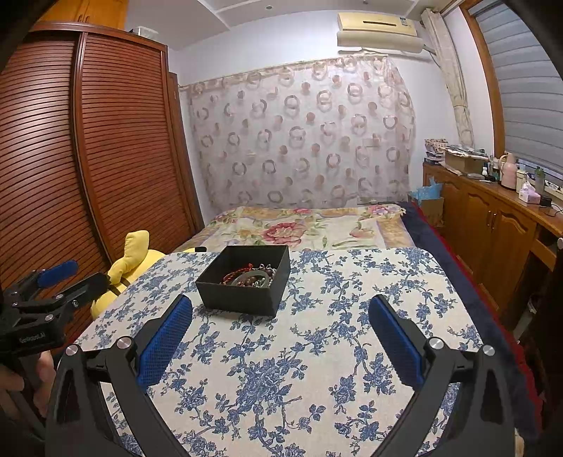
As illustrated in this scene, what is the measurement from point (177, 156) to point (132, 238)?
33.00 inches

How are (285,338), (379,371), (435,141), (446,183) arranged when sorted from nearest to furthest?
(379,371), (285,338), (446,183), (435,141)

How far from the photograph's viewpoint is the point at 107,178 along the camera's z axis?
0.742 m

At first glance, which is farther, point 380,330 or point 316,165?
point 316,165

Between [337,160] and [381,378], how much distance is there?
2.077 metres

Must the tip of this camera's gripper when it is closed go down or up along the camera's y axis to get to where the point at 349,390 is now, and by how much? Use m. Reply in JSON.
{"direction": "down", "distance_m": 0.132}

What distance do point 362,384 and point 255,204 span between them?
2247 millimetres

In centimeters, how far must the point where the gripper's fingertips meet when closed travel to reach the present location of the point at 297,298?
22.9

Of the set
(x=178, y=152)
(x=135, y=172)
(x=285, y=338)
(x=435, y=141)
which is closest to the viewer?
(x=285, y=338)

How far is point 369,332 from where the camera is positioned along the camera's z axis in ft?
0.841

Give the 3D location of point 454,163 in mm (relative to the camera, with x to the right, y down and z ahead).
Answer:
(1405, -593, 1251)

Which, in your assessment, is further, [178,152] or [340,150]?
[340,150]

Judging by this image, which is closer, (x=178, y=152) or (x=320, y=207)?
(x=178, y=152)

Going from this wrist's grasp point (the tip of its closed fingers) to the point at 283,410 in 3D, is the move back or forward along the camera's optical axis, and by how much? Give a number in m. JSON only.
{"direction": "forward", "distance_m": 0.048}

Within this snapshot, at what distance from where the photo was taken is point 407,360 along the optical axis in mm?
62

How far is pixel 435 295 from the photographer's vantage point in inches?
11.08

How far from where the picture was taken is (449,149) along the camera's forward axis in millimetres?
1244

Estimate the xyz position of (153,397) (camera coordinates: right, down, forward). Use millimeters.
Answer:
(-163, 206, 185)

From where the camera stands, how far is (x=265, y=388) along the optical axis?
206mm

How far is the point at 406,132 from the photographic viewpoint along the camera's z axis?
1.682 meters

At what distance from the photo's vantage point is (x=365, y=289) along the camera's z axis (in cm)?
33.7

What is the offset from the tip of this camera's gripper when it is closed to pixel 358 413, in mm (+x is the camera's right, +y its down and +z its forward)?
(79, 145, 28)

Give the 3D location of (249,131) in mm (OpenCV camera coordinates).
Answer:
(-312, -1083, 2011)

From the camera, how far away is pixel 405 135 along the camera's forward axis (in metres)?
1.699

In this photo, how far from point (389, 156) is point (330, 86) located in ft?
2.967

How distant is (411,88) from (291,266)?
7.489 feet

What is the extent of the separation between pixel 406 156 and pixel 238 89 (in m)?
1.832
